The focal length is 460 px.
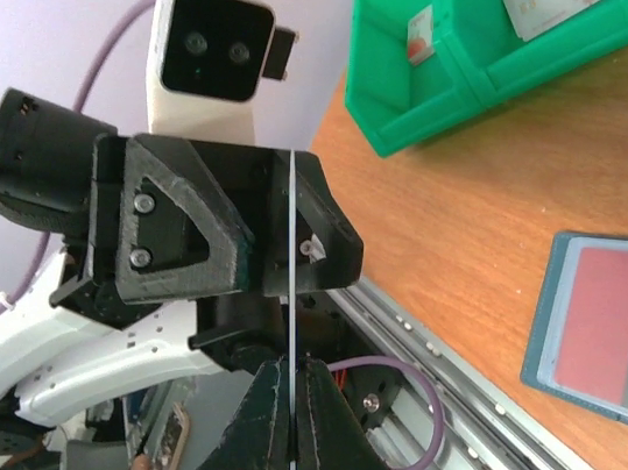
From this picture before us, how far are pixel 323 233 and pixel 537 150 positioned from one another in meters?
0.260

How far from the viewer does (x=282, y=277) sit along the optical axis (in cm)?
19.1

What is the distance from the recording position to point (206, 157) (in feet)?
0.614

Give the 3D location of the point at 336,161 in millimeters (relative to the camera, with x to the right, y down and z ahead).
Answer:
(27, -93, 578)

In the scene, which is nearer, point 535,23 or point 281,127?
point 535,23

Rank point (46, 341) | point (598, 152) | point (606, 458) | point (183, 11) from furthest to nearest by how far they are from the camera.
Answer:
point (46, 341) > point (598, 152) > point (606, 458) > point (183, 11)

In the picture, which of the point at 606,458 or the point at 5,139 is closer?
the point at 5,139

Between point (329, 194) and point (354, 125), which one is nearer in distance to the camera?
point (329, 194)

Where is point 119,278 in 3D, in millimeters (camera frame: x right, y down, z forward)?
(-76, 17, 174)

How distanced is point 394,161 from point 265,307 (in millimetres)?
211

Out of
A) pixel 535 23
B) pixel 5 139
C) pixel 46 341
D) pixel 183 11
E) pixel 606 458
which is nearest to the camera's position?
pixel 183 11

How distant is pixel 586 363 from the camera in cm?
27.3

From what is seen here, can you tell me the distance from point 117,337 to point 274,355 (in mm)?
136

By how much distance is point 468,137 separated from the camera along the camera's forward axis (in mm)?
407

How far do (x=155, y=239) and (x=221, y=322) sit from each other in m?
0.216

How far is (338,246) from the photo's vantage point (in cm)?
15.1

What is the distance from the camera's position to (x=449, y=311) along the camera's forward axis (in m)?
0.377

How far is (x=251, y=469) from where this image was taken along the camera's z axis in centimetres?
5.5

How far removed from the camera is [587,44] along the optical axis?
0.982ft

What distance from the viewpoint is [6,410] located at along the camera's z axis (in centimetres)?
39.8

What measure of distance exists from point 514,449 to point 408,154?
0.275 m

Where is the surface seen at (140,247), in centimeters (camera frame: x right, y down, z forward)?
(-6.5, 0.5, 16.9)

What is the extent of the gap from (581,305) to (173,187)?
25.5cm
